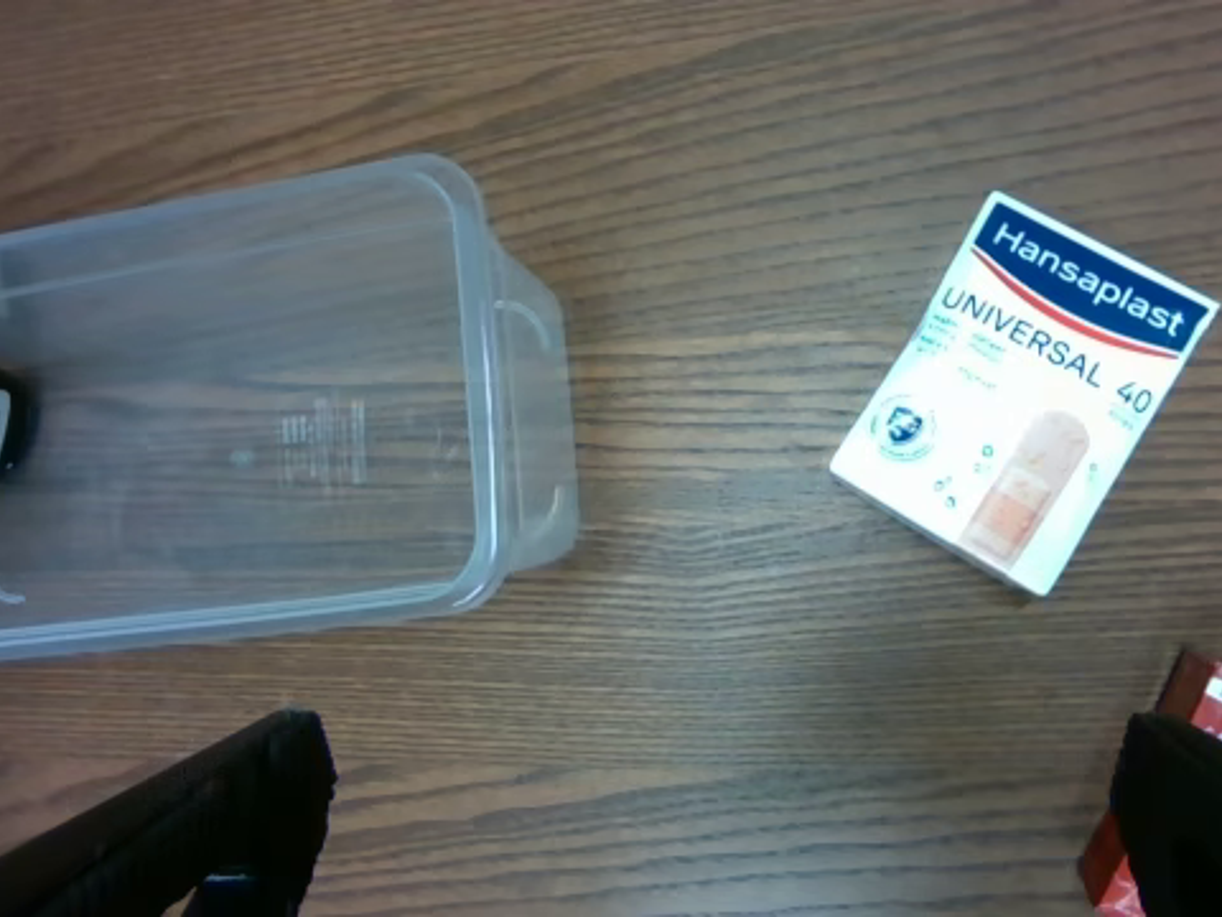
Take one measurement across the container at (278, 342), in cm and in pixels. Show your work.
Actual span ~ 13.6 cm
Edge pixels: (200, 197), (248, 635)
Apparent span = sqrt((248 - 200)**2 + (635 - 197)**2) = 441 px
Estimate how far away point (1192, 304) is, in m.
0.254
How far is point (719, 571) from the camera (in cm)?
31.2
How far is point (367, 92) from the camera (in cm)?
35.7
